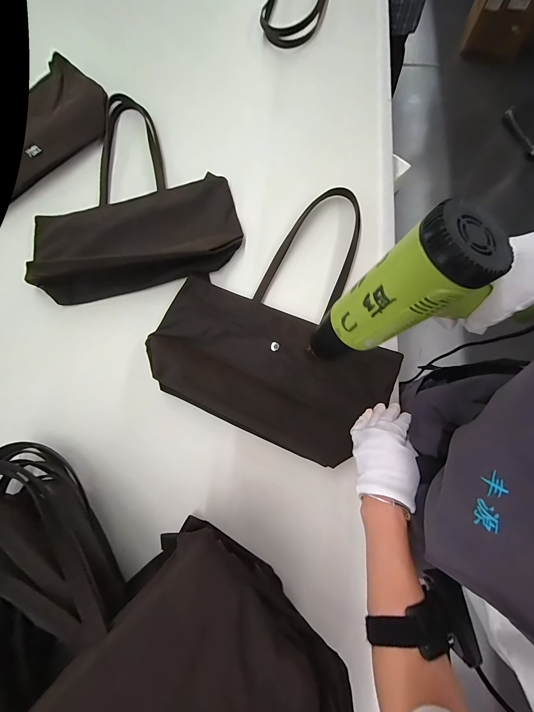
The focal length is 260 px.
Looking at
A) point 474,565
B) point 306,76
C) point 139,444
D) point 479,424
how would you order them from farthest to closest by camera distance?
point 306,76 > point 139,444 > point 479,424 > point 474,565

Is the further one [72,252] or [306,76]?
[306,76]

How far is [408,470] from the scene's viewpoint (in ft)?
1.046

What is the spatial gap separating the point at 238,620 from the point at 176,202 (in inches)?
25.61

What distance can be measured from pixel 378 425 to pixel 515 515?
21.3 cm

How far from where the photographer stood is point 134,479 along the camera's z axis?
16.90 inches

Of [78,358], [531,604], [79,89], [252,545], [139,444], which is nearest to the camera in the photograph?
[531,604]

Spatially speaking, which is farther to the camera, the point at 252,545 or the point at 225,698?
the point at 252,545

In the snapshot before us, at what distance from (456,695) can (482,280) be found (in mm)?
342

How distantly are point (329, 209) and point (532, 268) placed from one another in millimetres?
417

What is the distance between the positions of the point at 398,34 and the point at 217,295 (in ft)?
4.422

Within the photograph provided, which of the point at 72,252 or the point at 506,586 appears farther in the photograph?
the point at 72,252

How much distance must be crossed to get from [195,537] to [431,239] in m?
0.364

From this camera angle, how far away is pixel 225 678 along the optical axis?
241mm

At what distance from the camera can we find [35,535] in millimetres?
318

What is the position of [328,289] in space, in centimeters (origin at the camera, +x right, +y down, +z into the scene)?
(13.9, -15.0, 59.6)

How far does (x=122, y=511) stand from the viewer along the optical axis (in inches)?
15.98

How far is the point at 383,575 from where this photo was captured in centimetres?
28.0

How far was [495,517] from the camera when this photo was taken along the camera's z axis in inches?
6.69

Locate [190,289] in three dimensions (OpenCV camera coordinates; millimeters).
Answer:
(-143, -125, 496)

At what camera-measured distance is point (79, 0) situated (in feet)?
2.696

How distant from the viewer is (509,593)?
0.474 ft

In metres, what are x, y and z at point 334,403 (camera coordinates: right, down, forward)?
(0.111, 0.078, 0.439)
